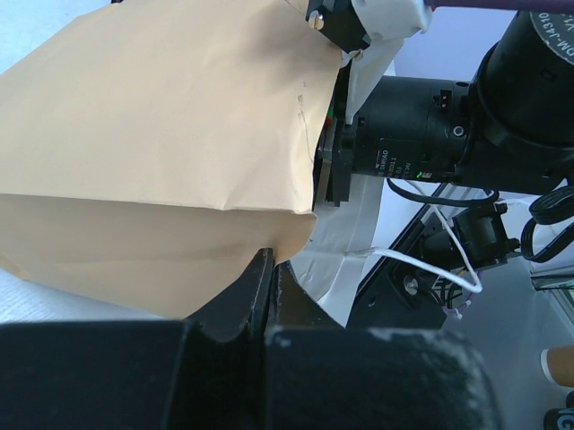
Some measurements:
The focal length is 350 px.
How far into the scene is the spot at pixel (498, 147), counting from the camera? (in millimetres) I'd estimate 172 millimetres.
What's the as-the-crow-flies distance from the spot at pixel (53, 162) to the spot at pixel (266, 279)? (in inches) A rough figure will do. About 6 inches apart.
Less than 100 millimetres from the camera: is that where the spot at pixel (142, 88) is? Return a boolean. False
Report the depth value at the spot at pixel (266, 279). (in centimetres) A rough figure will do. About 11 centimetres from the camera.
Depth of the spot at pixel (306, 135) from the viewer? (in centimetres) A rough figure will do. Around 14 centimetres.
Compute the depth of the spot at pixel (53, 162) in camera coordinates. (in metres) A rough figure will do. That's 0.19 metres.
